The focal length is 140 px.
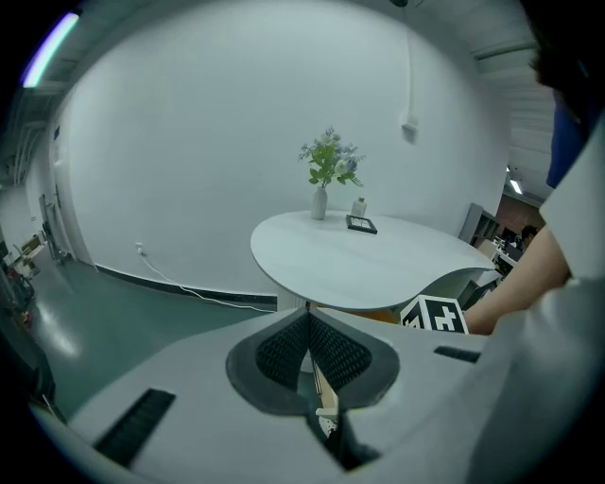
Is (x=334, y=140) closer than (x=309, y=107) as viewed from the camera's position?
Yes

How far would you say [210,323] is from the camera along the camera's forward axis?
793 mm

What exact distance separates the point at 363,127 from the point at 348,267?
713 mm

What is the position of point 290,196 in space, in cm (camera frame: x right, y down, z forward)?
(-7.0, -22.5, 70.1)

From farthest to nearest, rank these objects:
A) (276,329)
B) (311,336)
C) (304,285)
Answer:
(304,285) > (311,336) > (276,329)

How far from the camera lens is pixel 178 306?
0.826m

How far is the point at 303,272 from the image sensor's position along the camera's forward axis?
0.272 metres

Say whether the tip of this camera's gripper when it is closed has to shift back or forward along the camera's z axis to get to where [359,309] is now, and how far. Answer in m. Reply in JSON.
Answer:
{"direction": "forward", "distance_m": 0.095}

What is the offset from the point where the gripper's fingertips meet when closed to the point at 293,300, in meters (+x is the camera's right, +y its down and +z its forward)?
(-0.040, 0.119, 0.283)

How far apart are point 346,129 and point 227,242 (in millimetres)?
880

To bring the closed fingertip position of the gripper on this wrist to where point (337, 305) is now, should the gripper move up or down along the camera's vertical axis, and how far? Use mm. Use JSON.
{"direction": "down", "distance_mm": 48}

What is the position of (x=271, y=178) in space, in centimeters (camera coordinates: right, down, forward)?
(-15.8, -30.3, 65.1)

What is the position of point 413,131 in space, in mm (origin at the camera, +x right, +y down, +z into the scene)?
(628, -628, 582)

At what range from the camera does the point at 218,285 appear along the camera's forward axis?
3.024ft

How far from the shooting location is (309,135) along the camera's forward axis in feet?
1.900

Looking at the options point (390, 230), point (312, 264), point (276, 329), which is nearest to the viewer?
point (276, 329)

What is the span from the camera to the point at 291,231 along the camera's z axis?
44.1 cm

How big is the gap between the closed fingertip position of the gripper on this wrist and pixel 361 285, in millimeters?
178

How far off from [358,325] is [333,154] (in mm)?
464

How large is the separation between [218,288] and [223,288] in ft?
0.129

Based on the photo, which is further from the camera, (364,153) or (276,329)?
(364,153)

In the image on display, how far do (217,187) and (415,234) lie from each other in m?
0.989

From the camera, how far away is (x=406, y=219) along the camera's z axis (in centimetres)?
83.1

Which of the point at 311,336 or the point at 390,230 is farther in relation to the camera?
the point at 390,230

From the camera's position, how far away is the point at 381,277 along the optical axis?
0.279 metres

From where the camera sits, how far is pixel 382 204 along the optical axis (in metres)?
0.770

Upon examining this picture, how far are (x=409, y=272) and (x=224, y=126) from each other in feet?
2.982
